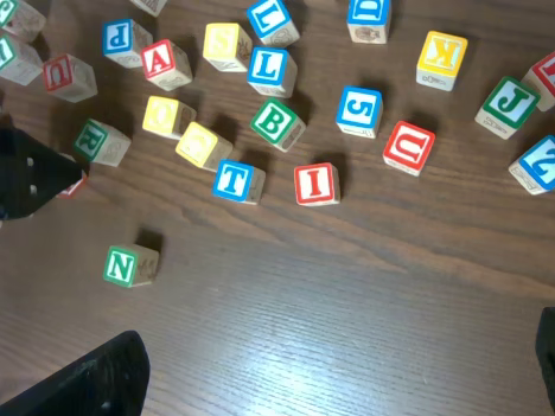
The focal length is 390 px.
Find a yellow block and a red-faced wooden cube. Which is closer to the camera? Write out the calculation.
Yellow block: at (444, 49), depth ≈ 28.3 cm
Red-faced wooden cube: at (67, 72), depth ≈ 34.8 cm
Depths: 28.3 < 34.8
Closer to the camera: yellow block
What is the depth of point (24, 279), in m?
0.39
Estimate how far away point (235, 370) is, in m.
0.33
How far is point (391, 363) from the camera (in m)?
0.31
